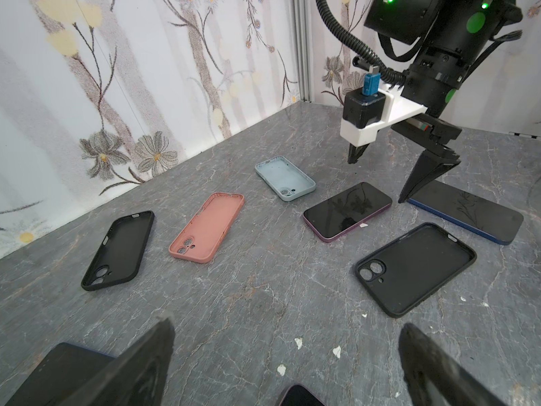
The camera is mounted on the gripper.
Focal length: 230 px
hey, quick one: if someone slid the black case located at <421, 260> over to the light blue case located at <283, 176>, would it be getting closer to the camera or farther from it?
farther
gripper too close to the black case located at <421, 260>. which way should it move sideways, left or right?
left
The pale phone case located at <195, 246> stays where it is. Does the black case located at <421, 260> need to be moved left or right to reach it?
left
